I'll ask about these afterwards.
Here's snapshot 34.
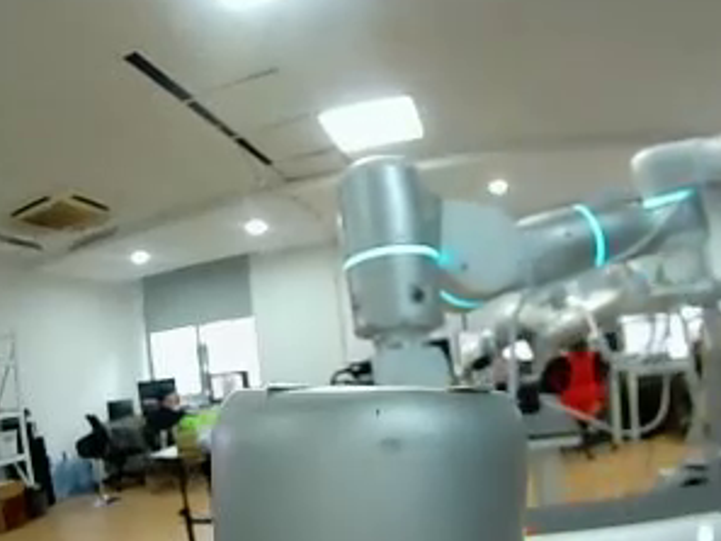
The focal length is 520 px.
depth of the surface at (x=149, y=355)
5.6 m.
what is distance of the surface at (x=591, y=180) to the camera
4.6 m.
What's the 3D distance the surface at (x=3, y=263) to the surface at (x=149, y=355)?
2.1 m.
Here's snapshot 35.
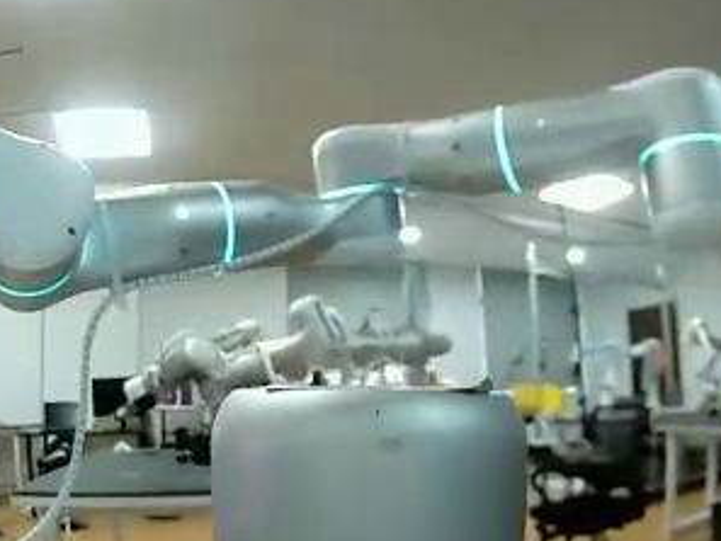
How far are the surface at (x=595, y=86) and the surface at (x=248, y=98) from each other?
2.0 m.
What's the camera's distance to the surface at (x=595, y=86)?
2.6 m.
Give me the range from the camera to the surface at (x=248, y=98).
2.8 m.
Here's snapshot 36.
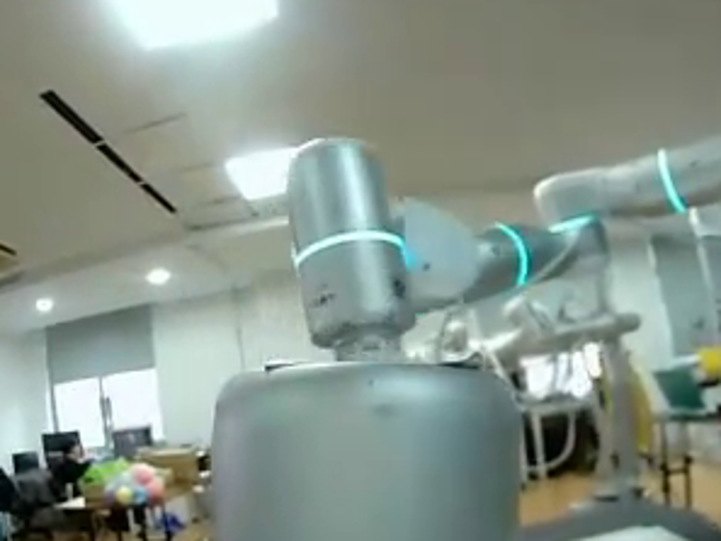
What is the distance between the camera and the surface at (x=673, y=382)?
2.2 m.
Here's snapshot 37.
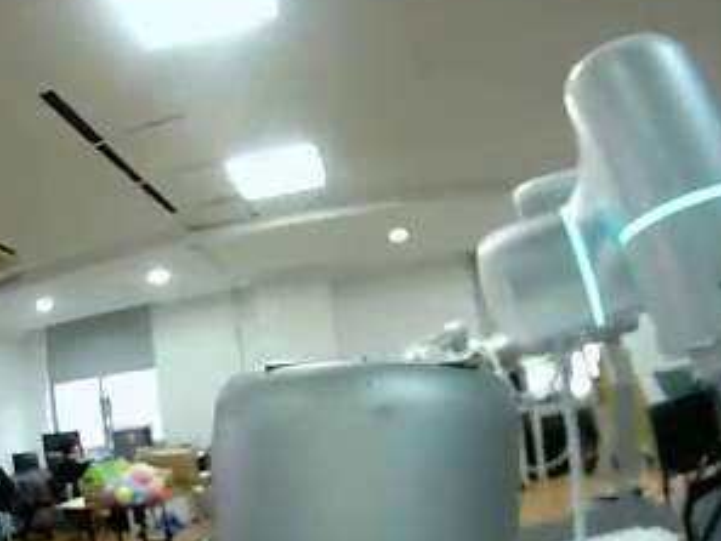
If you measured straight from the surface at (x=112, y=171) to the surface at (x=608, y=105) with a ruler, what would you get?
3.2 m.
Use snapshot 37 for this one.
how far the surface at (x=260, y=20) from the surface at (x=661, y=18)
2.0 m.
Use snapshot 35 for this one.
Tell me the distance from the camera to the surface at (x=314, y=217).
0.6 m.
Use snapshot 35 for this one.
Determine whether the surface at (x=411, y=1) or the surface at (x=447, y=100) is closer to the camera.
The surface at (x=411, y=1).
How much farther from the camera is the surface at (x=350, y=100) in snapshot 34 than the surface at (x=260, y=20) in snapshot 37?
1.1 m.
